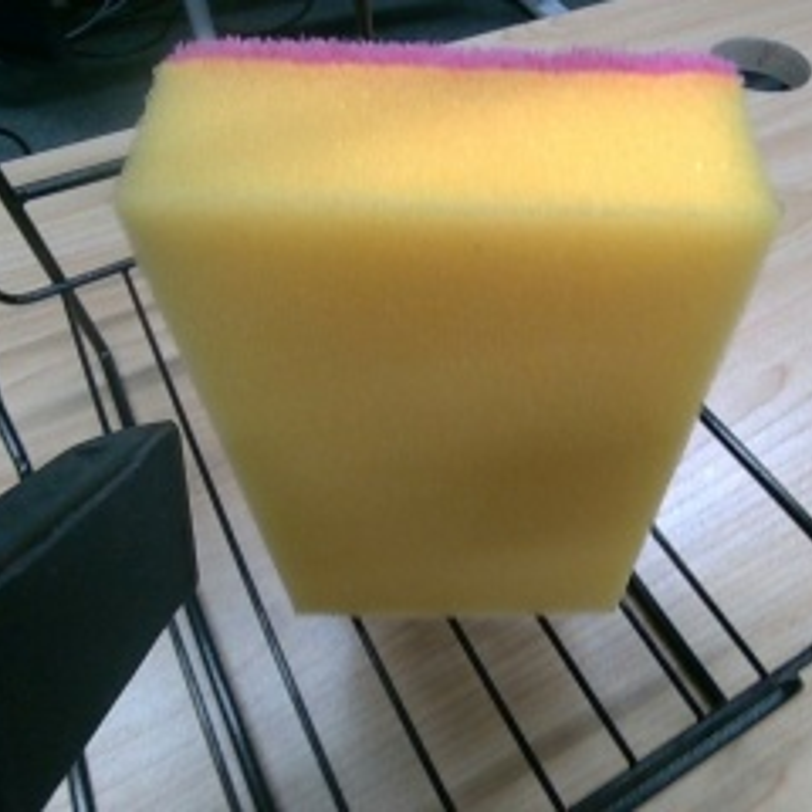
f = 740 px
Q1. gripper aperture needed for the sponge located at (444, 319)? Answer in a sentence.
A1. That'd be about 6.7 cm.

